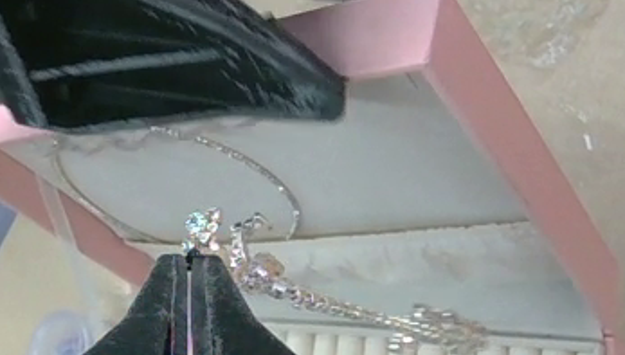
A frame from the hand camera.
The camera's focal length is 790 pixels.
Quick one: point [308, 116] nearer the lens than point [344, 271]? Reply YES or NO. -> YES
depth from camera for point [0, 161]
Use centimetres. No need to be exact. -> About 31 cm from the camera.
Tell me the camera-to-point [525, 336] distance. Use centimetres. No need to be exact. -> 34 cm from the camera.
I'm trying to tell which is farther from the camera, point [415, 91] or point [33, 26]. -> Point [415, 91] is the farther one.
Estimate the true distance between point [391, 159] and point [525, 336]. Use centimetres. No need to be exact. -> ~13 cm
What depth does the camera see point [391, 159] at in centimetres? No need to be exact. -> 25 cm or so.
